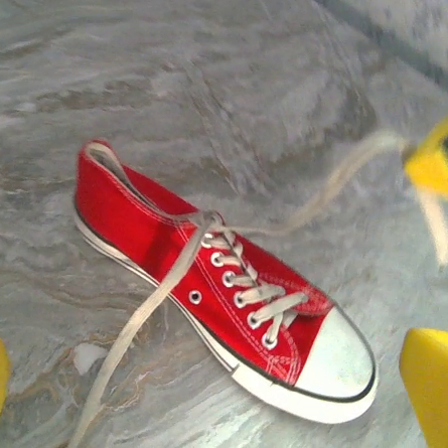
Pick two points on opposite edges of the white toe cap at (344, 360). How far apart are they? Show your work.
Actual size ≈ 4.2 cm
Edges: (313, 346), (374, 373)
Apparent size = √((374 - 313)² + (373 - 346)²) = 67 px
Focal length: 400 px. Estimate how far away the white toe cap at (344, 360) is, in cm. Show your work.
Depth = focal length × actual size / apparent size = 400 × 4.2 / 67 = 25.1 cm
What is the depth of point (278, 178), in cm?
38.6
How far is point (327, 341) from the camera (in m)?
0.253
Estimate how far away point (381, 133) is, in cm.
46.5
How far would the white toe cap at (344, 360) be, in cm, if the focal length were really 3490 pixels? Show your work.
Depth = focal length × actual size / apparent size = 3490 × 4.2 / 67 = 218.8 cm
